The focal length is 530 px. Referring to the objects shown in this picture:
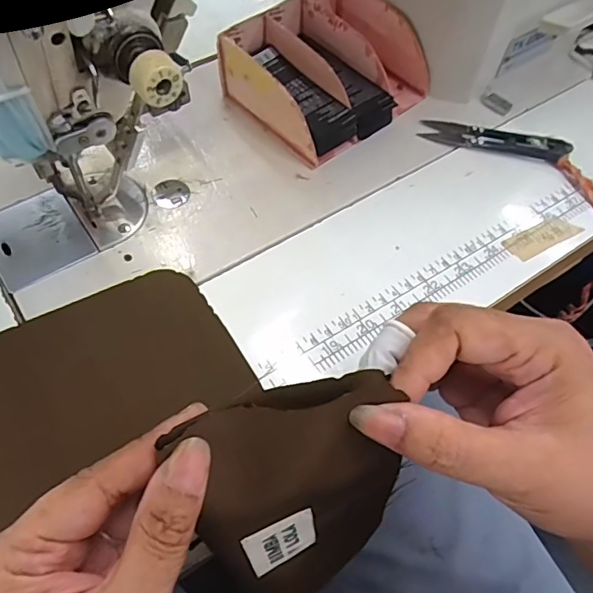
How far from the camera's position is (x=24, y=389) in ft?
0.883

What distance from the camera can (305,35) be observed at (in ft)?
1.323

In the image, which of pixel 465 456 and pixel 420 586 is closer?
pixel 465 456

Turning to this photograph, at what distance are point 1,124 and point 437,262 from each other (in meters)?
0.245

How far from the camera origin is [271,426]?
190 mm

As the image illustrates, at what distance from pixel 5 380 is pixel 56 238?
0.313 ft

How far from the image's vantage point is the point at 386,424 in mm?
196

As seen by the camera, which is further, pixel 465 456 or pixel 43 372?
pixel 43 372

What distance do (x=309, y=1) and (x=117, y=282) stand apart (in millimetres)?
245

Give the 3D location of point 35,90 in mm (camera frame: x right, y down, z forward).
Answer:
(-113, -89, 227)

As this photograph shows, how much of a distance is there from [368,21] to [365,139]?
9.6 cm

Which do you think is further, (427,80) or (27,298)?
(427,80)

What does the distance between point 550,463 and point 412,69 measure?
1.015 feet

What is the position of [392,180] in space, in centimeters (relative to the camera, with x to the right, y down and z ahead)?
(6.6, -8.0, 36.8)

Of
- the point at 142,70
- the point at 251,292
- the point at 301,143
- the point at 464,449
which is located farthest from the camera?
the point at 301,143

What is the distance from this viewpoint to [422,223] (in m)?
0.347

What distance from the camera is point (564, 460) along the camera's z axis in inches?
7.48

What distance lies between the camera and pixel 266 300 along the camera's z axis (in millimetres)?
309

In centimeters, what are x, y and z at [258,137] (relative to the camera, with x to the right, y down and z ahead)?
(-2.7, -11.3, 37.9)

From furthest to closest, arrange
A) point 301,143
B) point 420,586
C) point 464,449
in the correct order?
point 420,586, point 301,143, point 464,449

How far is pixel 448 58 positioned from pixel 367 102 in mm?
77

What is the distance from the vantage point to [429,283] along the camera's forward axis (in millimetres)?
321

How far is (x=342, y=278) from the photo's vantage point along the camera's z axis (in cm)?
31.9
